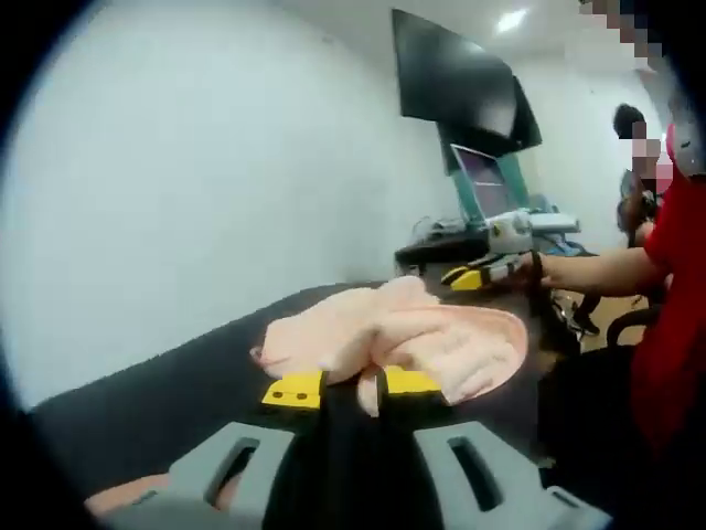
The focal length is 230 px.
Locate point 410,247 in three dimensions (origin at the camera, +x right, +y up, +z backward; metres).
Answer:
(0.304, 0.110, -1.327)

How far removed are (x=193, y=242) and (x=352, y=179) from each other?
28.43 inches

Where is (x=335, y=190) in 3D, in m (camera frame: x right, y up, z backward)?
(-0.093, 0.317, -0.931)

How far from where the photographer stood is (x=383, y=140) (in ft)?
4.132

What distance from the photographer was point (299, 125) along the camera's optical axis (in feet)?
2.630

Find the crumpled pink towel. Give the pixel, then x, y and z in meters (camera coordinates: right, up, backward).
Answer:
(397, 337), at (0.034, -0.061, -0.196)

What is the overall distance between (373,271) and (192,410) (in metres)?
0.945

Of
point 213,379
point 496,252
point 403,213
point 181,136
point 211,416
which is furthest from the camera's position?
point 403,213

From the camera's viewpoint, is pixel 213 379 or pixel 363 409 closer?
pixel 363 409

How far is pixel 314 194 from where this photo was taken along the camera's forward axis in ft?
2.795

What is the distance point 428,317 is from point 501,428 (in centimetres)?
12.2

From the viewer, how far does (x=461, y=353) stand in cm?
18.4

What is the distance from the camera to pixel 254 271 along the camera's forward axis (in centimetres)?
66.9

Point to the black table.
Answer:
[166, 387]

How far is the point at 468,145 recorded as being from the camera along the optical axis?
0.680m

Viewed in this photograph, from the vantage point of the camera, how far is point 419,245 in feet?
4.334

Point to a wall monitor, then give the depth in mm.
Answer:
[463,84], 491 mm

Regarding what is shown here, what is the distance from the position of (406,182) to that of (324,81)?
79.6cm

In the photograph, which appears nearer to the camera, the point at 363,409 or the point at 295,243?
the point at 363,409

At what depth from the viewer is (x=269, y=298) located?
2.306 feet
